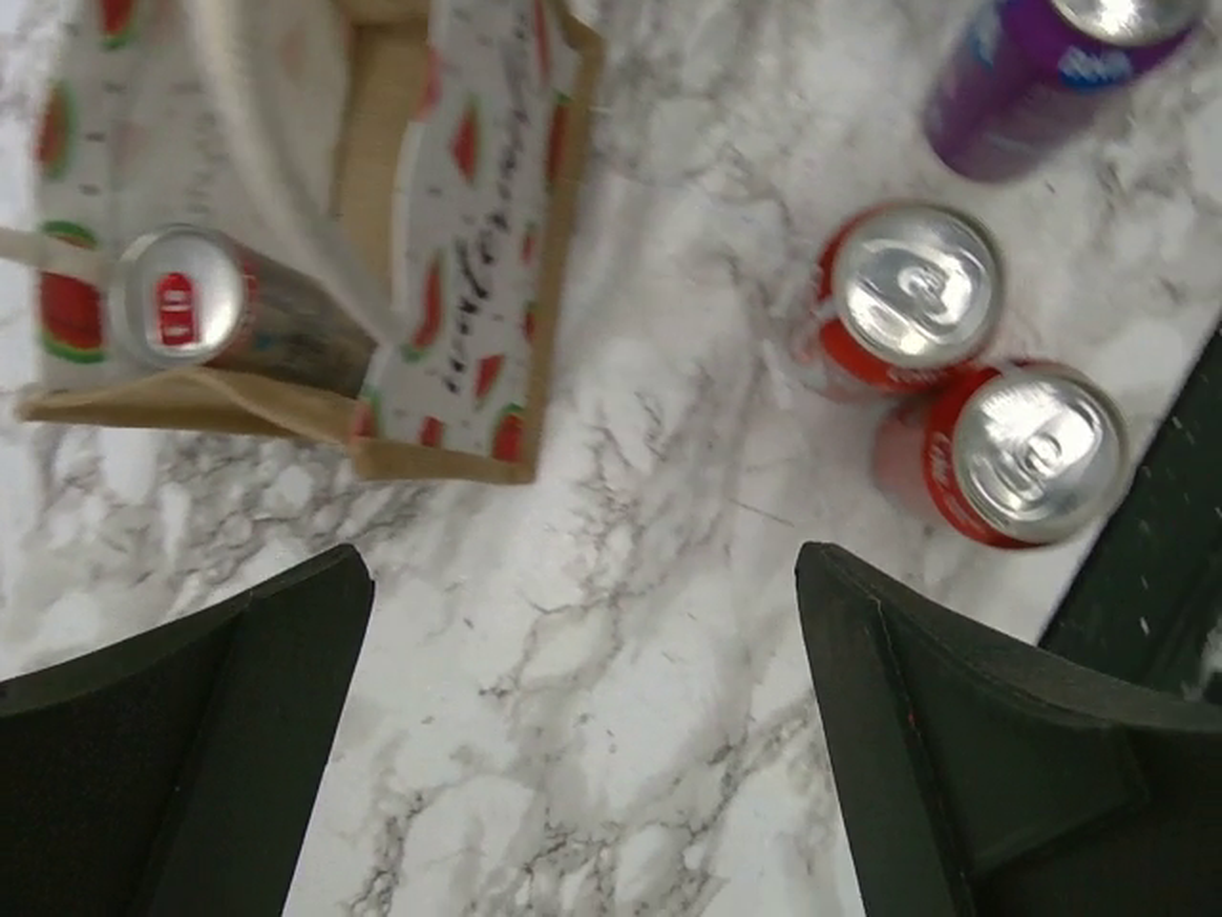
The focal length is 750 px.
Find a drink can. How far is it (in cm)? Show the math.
Pixel: (1012, 459)
Edge pixels: (1001, 363), (1001, 547)
Size in pixels = 547 - 363 = 184 px
True size ~ 5.9 cm
Distance = focal length * true size / size in pixels = 750 * 5.9 / 184 = 24.0 cm
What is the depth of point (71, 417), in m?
0.253
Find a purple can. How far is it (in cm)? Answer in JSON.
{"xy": [1033, 71], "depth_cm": 25.1}
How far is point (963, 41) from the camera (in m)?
0.287
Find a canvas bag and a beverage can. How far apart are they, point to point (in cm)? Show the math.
Canvas bag: at (392, 94), depth ~ 38.0 cm
Beverage can: at (902, 310), depth ~ 24.0 cm
Gap in the image plane ~ 25.0 cm
Depth gap = 38.0 - 24.0 = 14.0 cm
Distance = sqrt(gap in the image plane**2 + depth gap**2) = sqrt(25.0**2 + 14.0**2) = 28.7 cm
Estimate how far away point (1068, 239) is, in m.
0.339
